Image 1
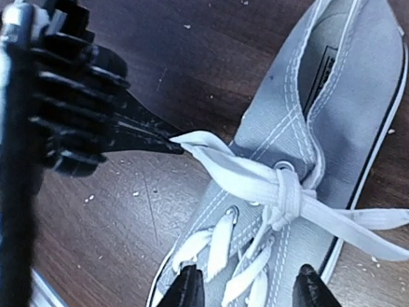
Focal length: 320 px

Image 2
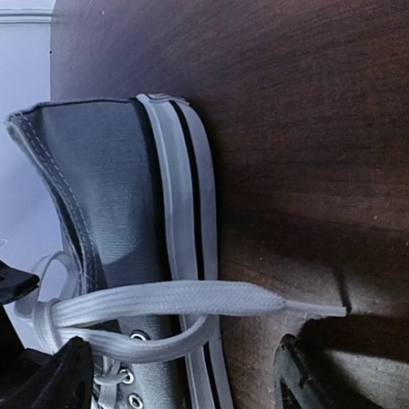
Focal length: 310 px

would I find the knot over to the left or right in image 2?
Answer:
left
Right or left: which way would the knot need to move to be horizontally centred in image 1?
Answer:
left
